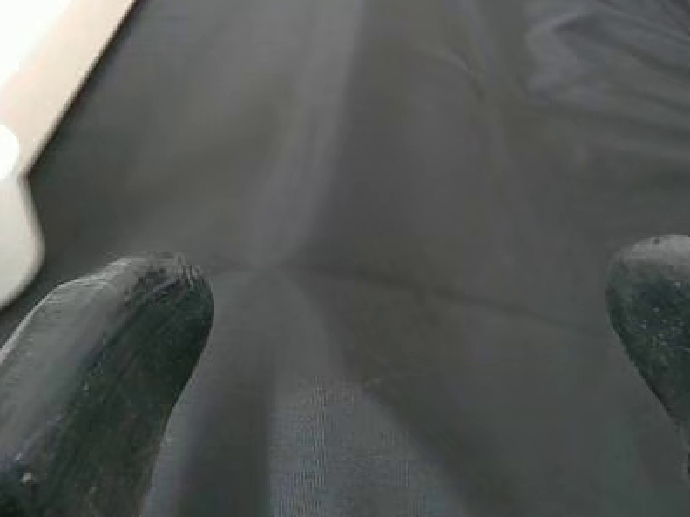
Measured in 3D, the distance from the spot at (209, 51) to the spot at (311, 70) is 5 centimetres.
Measured in 3D, the distance from the spot at (197, 235) to the spot at (215, 60) is 12 centimetres.
Measured in 3D, the distance from the spot at (643, 202) to the spot at (469, 16) is 14 centimetres.
The depth of the spot at (209, 51) is 30 centimetres.
Between the spot at (455, 9) and the spot at (311, 70), the more distant from the lens is the spot at (455, 9).
The distance from the camera to the spot at (197, 235) is 20 centimetres.
